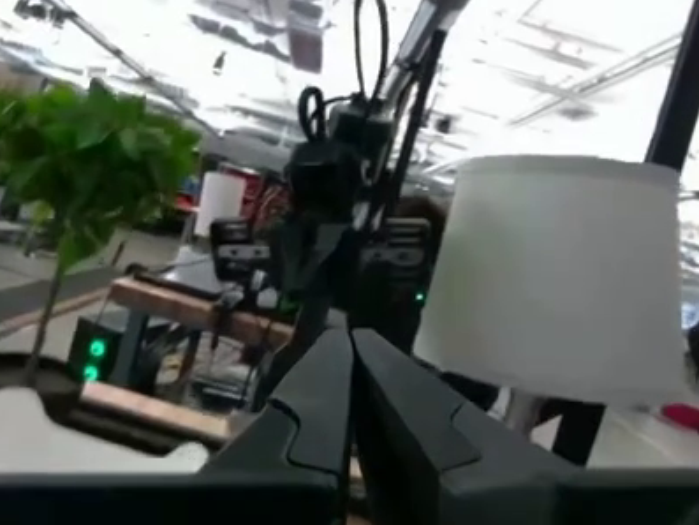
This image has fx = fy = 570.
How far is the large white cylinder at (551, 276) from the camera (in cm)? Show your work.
Actual size ~ 20.8 cm
Opposite edges: (551, 155), (551, 399)
Apparent size = 399 - 155 = 244 px
Depth = focal length * actual size / apparent size = 570 * 20.8 / 244 = 48.6 cm
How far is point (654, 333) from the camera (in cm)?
47.8
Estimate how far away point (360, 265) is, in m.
0.482
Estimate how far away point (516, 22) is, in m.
4.323
